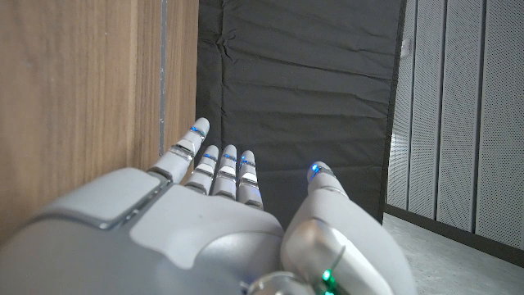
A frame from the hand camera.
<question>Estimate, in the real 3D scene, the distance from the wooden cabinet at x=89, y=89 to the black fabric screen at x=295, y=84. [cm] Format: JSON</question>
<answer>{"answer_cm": 65.5}</answer>
